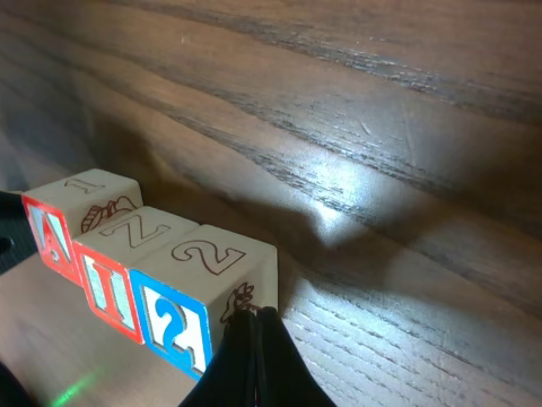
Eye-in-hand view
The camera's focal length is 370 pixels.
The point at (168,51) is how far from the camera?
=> Around 97 mm
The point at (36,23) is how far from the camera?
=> Around 126 mm
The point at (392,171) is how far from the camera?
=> Around 76 mm
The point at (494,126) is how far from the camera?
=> Around 63 mm
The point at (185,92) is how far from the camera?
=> Around 99 mm
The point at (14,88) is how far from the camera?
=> Around 155 mm
